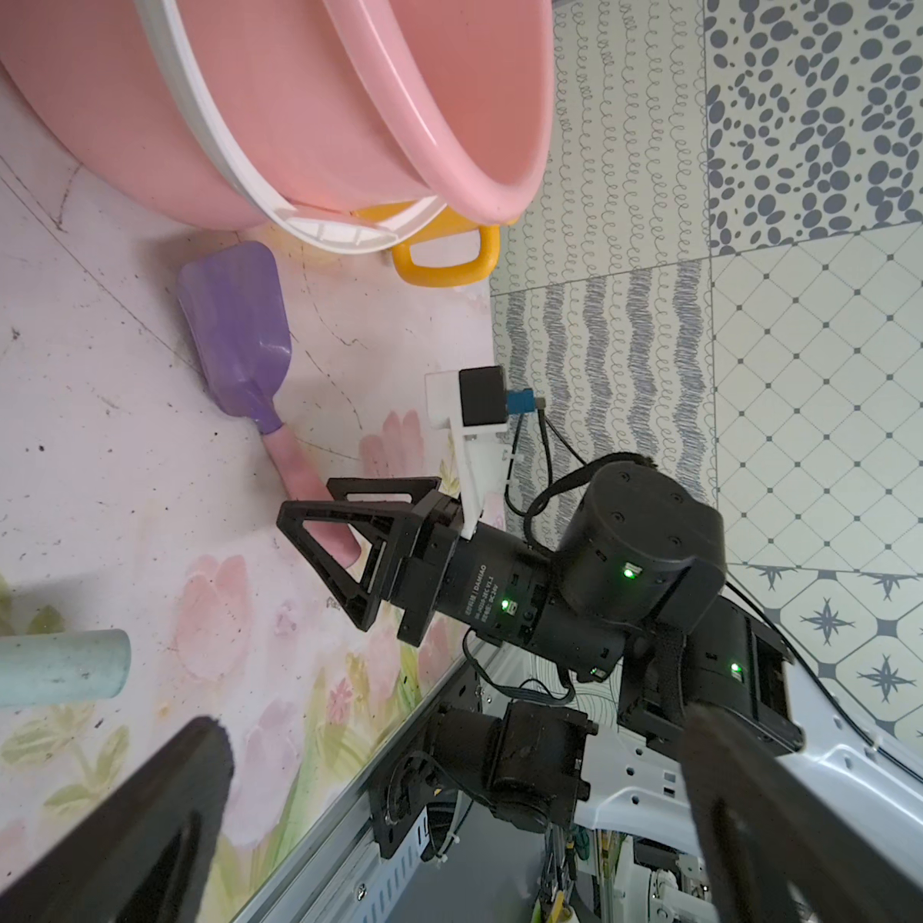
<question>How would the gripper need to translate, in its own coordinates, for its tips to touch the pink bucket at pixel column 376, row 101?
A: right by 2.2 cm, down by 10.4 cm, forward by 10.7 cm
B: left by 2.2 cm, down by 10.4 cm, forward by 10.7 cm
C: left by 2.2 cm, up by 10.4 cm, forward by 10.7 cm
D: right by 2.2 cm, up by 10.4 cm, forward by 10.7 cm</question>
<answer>C</answer>
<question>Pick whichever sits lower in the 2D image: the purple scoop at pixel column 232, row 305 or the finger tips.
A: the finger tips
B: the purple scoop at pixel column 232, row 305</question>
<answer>A</answer>
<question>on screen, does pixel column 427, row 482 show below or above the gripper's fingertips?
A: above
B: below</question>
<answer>A</answer>
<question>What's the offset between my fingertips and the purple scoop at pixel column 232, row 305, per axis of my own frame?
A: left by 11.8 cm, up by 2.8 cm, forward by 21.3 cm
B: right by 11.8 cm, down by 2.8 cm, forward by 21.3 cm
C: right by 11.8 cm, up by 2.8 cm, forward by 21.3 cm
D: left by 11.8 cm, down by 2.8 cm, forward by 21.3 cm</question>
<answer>A</answer>
